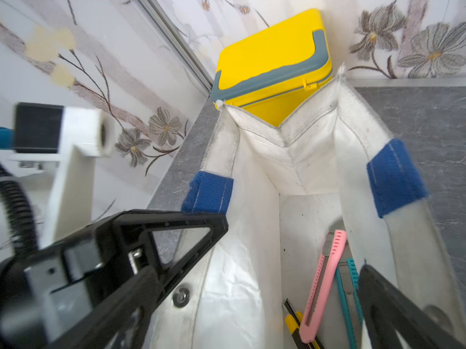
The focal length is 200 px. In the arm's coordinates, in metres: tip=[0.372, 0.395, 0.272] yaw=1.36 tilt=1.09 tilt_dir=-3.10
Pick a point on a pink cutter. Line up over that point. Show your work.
Pink cutter: at (330, 257)
Spot straight below the gripper: (332, 296)
Gap right in the image ≈ 0.009 m
Gap up in the image ≈ 0.045 m
Image right, in the arm's axes = (cos(yaw), sin(yaw)) = (cos(1.36), sin(1.36)) = (0.209, 0.978)
Image up, in the arm's axes = (-sin(yaw), cos(yaw)) = (-0.978, 0.209)
Move = gap right × image right + gap up × image up = 0.009 × (0.209, 0.978) + 0.045 × (-0.978, 0.209) = (-0.042, 0.018) m
Target = tip + move = (0.372, 0.395) + (-0.042, 0.018) = (0.330, 0.413) m
Distance to move = √((-0.042)² + 0.018²) = 0.046 m
Lined up already (within 0.02 m)? 0.046 ≥ 0.02, so no
